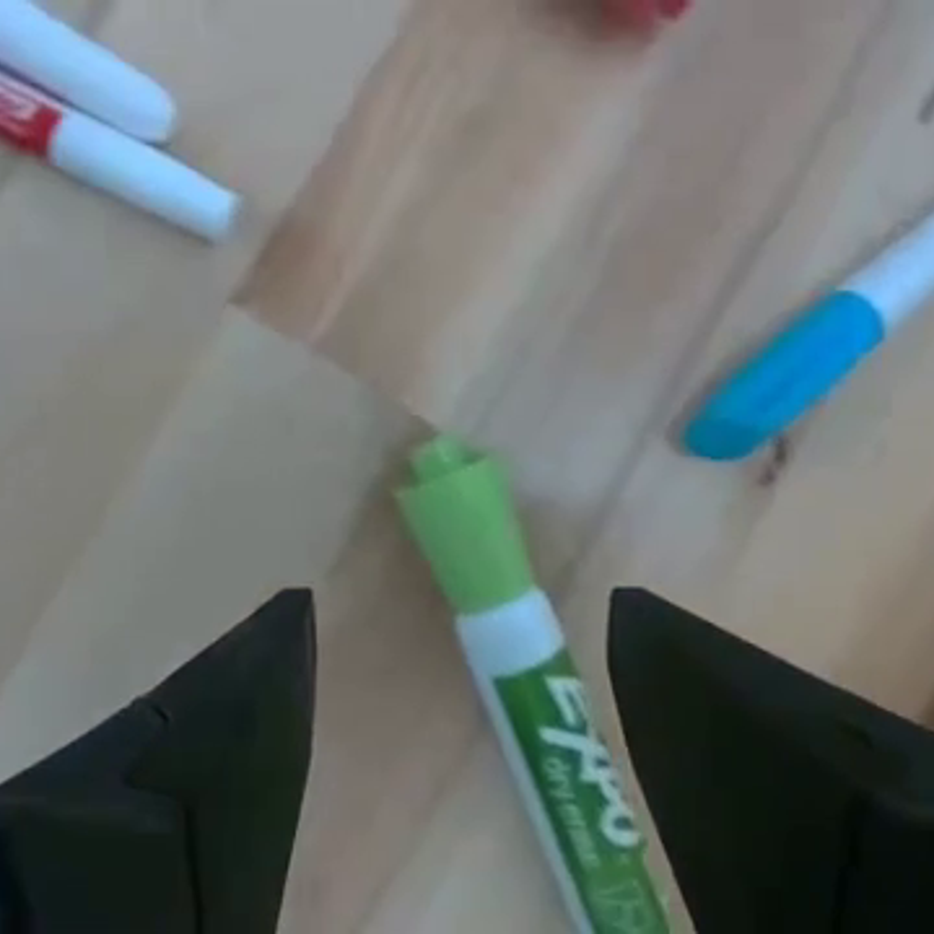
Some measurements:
**Which should a helper touch first if told to work through the objects from left to right in this photo, the green marker at <514, 652> or the blue-capped marker at <860, 299>?**
The green marker

**With left and right reversed by mistake, which of the green marker at <514, 652> or the blue-capped marker at <860, 299> would be picked as 'the one on the right'?**
The green marker

